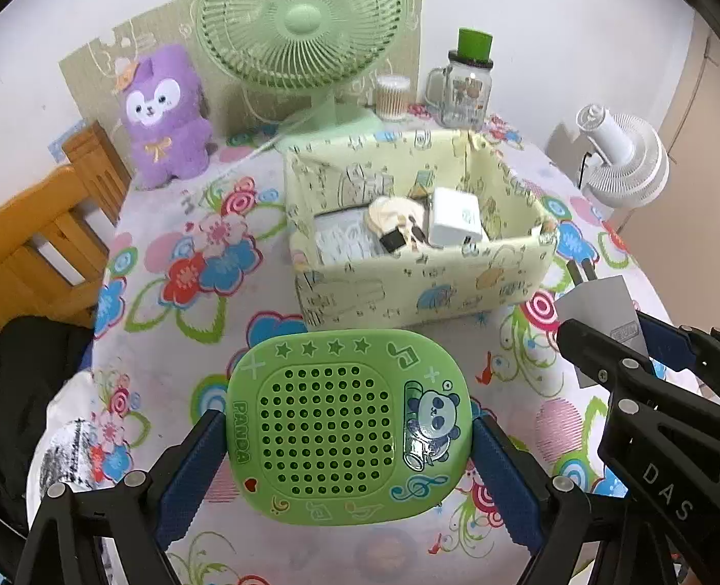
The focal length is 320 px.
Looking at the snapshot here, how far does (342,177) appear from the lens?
11.61 inches

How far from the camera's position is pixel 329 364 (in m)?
0.111

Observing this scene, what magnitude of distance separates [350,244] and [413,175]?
0.107 meters

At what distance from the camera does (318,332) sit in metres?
0.116

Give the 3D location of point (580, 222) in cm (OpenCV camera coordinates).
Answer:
(31.6, -10.9, 36.5)

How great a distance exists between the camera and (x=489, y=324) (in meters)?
0.276

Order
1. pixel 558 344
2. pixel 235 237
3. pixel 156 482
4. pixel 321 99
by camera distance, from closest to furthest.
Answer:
pixel 156 482
pixel 558 344
pixel 235 237
pixel 321 99

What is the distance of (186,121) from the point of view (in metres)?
0.358

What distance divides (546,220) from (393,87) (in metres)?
0.370

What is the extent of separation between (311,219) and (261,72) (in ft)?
0.610

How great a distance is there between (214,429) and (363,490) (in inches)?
2.29

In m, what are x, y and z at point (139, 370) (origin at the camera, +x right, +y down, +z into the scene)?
(-0.217, 0.071, 0.248)

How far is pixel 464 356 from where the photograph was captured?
0.847 ft

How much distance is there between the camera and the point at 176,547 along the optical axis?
159 millimetres

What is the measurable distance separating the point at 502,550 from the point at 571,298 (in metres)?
0.201

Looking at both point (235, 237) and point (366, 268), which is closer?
point (366, 268)

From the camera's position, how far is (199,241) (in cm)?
33.9

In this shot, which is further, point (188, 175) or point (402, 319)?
point (188, 175)

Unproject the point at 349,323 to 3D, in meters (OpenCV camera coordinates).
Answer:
(-0.008, 0.024, 0.241)

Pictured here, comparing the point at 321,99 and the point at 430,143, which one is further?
the point at 321,99

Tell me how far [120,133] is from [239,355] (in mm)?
478

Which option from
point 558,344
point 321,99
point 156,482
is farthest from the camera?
point 321,99

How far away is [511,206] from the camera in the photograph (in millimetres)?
255
